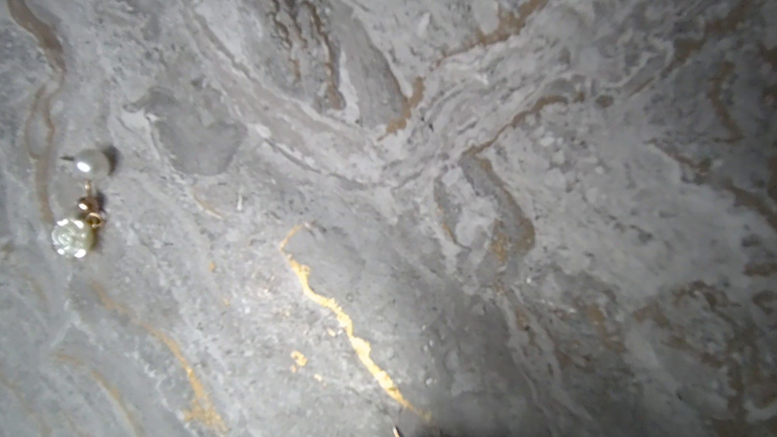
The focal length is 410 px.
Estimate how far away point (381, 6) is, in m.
0.099
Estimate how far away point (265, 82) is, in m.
0.105
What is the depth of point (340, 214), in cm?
10.2
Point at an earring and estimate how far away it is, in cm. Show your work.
Location: (73, 236)
Endpoints: (74, 257), (88, 150)
Apparent span = √((88 − 74)² + (257 − 150)²) = 108 px
True span ≈ 2.9 cm
Distance from the camera = focal length × true span ÷ apparent span = 410 × 2.9 ÷ 108 = 11.0 cm
